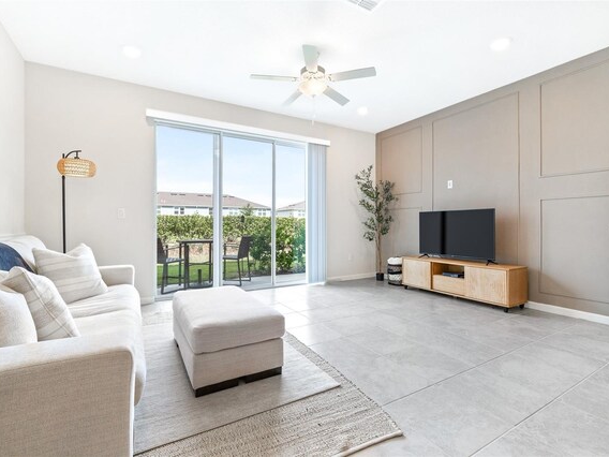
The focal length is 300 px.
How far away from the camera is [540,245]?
355cm

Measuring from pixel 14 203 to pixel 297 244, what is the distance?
369 centimetres

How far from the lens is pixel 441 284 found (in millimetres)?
4204

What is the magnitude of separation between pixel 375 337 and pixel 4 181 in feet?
12.1

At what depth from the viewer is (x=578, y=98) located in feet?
10.6

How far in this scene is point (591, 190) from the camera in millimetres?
3149

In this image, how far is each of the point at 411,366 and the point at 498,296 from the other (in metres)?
2.03

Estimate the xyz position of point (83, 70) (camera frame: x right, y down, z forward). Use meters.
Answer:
(-2.57, -1.84, 3.44)

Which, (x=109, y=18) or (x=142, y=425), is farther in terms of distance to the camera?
(x=109, y=18)

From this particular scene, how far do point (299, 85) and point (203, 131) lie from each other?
191 centimetres

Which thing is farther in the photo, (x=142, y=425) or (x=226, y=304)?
(x=226, y=304)

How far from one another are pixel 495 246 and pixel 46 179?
18.3 ft

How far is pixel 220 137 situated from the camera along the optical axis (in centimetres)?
445

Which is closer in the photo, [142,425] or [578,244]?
[142,425]

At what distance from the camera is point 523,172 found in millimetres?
3699

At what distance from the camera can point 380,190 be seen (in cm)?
578

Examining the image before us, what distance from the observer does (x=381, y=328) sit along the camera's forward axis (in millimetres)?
2947

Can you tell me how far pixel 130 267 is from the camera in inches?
115

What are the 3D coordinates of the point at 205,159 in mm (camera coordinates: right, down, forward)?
(-1470, -1025, 4384)

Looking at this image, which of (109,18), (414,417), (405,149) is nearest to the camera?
(414,417)

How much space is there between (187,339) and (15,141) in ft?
9.43

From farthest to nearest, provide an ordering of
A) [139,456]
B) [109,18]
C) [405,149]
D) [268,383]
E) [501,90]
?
[405,149] > [501,90] > [109,18] > [268,383] > [139,456]

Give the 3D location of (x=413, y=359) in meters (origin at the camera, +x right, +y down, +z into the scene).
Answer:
(0.84, 1.01, 2.26)
